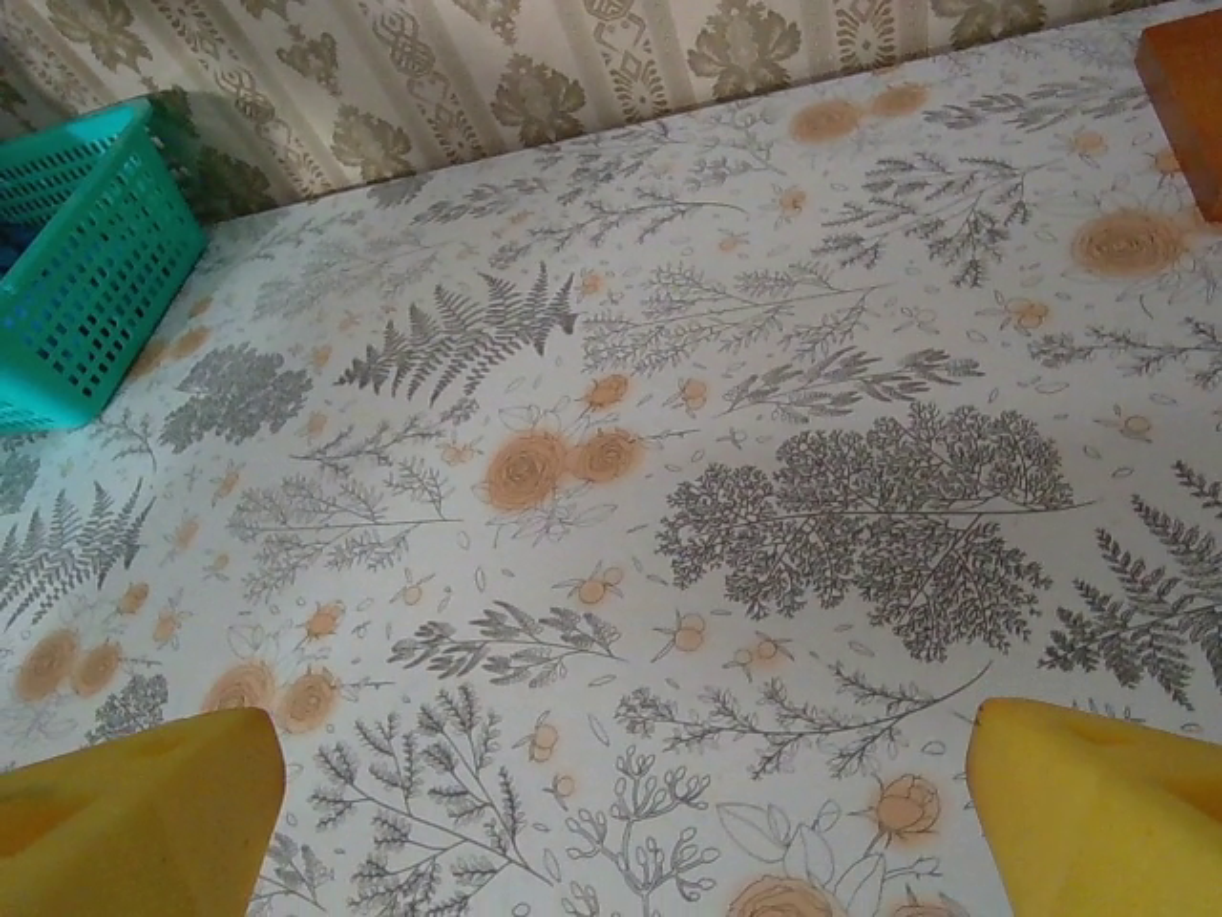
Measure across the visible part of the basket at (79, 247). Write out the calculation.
Physical span ≈ 22.8 cm
Edges: (103, 109), (103, 409)
Span in pixels = 409 - 109 = 300 px
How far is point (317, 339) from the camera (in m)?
0.483
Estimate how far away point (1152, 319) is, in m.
0.290
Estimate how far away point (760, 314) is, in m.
0.363
